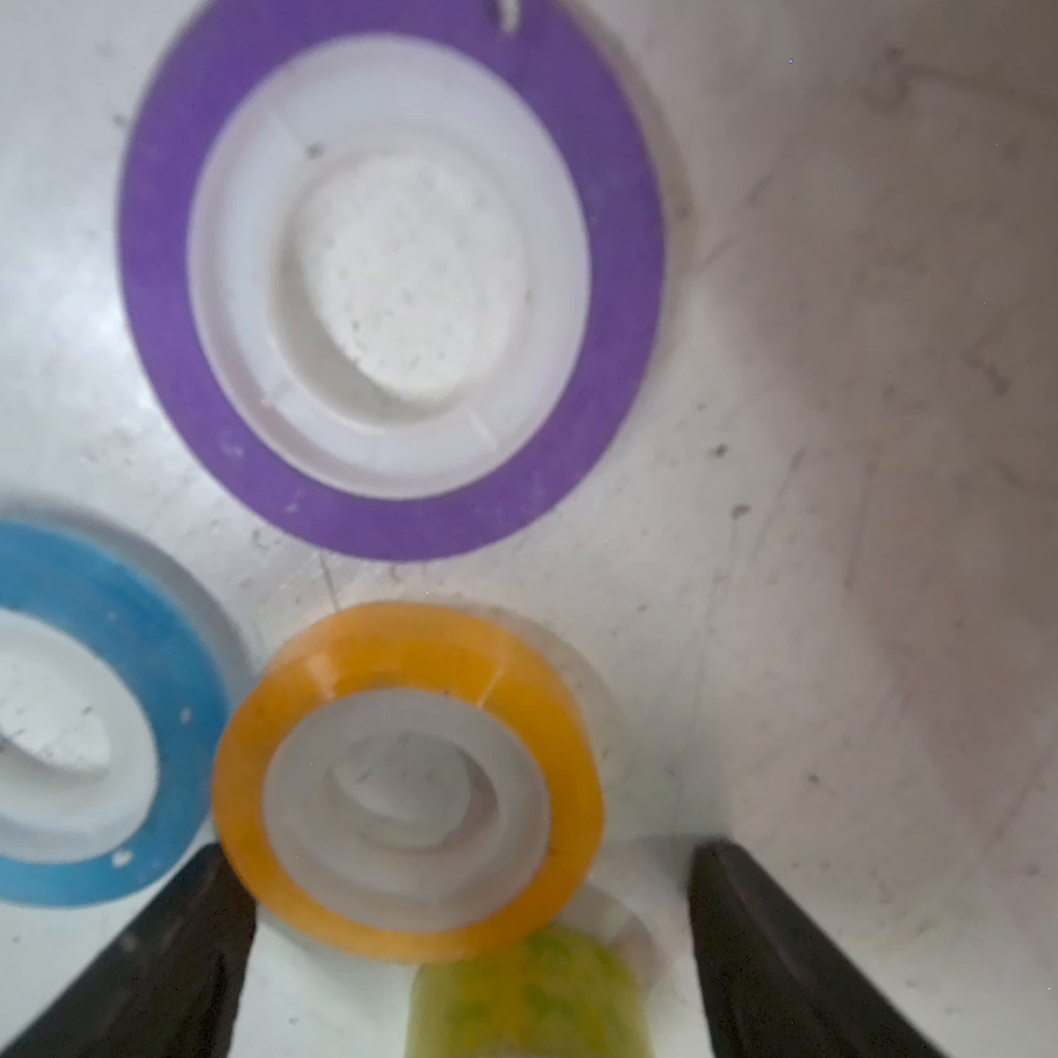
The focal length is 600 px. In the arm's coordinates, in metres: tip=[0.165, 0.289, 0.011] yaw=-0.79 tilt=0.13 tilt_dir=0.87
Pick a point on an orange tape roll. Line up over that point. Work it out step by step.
Orange tape roll: at (406, 782)
Going straight down, the gripper lands at: (489, 882)
Offset right in the image ≈ -0.013 m
Offset up in the image ≈ 0.013 m
Image right, in the arm's axes = (cos(yaw), sin(yaw)) = (cos(-0.79), sin(-0.79)) = (0.704, -0.710)
Image up, in the arm's axes = (-sin(yaw), cos(yaw)) = (0.710, 0.704)
Move = offset right × image right + offset up × image up = -0.013 × (0.704, -0.710) + 0.013 × (0.710, 0.704) = (0.000, 0.018) m
Goal = tip + move = (0.165, 0.289) + (0.000, 0.018) = (0.165, 0.307) m
Distance to move = √(0.000² + 0.018²) = 0.018 m
Lined up before the move (within 0.02 m)? 0.018 < 0.02, so yes
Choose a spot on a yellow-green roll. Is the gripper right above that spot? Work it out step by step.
Yellow-green roll: at (525, 1002)
Going straight down, the gripper lands at: (489, 882)
Offset right in the image ≈ 0.005 m
Offset up in the image ≈ -0.012 m
Image right, in the arm's axes = (cos(yaw), sin(yaw)) = (cos(-0.79), sin(-0.79)) = (0.704, -0.710)
Image up, in the arm's axes = (-sin(yaw), cos(yaw)) = (0.710, 0.704)
Move = offset right × image right + offset up × image up = 0.005 × (0.704, -0.710) + (-0.012) × (0.710, 0.704) = (-0.005, -0.012) m
Goal = tip + move = (0.165, 0.289) + (-0.005, -0.012) = (0.160, 0.277) m
Distance to move = √((-0.005)² + (-0.012)²) = 0.013 m
Lined up (within 0.02 m)? 0.013 < 0.02, so yes
